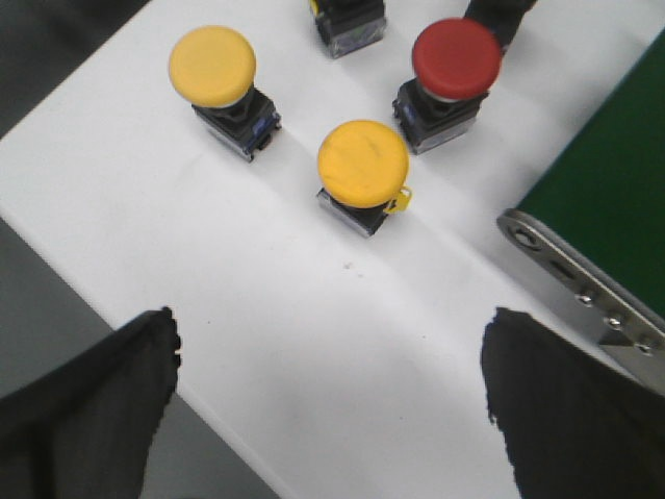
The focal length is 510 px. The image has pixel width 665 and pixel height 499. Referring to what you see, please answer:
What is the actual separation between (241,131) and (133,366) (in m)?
0.177

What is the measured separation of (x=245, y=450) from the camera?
25.9cm

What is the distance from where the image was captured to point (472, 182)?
28.0 centimetres

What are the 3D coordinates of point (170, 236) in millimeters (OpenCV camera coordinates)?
(-88, -7, 279)

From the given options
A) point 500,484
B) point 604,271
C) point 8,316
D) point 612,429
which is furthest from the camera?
point 8,316

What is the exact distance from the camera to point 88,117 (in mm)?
293

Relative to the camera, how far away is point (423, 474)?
25.3 centimetres

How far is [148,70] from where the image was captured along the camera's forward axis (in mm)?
298

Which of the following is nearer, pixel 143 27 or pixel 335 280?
pixel 335 280

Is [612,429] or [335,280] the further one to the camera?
[335,280]

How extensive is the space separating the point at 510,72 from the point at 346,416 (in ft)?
0.690

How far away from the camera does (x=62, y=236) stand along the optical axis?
0.920ft

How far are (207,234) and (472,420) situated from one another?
167mm

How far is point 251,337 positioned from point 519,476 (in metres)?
0.183

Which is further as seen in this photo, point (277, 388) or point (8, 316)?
point (8, 316)

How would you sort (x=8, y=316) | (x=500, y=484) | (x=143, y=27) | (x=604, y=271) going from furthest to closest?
(x=8, y=316), (x=143, y=27), (x=500, y=484), (x=604, y=271)

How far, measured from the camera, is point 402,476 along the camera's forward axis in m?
0.253

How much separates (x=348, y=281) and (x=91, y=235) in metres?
0.142

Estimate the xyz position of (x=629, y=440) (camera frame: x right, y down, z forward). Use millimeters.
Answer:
(39, 25, 69)

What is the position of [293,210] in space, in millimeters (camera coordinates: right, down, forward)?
(-21, -21, 280)

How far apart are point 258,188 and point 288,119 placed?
4.4 centimetres

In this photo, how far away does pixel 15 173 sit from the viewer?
0.288 metres

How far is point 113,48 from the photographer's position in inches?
11.85
